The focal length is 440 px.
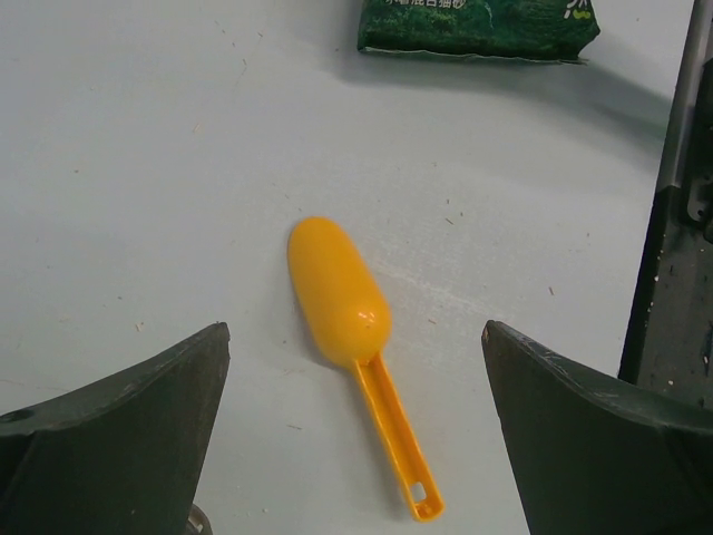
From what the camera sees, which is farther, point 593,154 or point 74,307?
point 593,154

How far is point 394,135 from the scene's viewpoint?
0.382 metres

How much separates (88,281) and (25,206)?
75mm

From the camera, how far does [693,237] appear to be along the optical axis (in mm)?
405

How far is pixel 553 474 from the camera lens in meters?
0.097

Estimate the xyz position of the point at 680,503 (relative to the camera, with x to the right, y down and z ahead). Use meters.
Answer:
(0.045, 0.032, 0.061)

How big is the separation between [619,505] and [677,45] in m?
0.566

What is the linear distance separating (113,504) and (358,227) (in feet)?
0.958

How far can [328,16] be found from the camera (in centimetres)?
40.1

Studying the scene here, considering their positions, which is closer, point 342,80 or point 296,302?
point 296,302

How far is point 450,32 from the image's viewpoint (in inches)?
13.88

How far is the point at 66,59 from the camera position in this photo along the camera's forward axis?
0.351 meters

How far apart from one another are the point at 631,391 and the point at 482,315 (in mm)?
275

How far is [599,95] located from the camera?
431mm

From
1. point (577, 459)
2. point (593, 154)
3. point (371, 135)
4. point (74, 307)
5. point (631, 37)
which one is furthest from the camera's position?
point (631, 37)

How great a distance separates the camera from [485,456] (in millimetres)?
333

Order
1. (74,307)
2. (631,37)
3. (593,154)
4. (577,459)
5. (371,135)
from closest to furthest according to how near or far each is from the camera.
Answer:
(577,459) → (74,307) → (371,135) → (593,154) → (631,37)

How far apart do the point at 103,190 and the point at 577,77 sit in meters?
0.446

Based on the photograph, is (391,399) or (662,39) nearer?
(391,399)

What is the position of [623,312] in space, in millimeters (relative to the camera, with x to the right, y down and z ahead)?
(230, 34, 380)

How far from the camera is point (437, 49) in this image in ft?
1.212

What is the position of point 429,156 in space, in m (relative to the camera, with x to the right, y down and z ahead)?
(0.060, -0.103, 0.383)

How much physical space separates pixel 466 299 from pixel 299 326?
0.138m
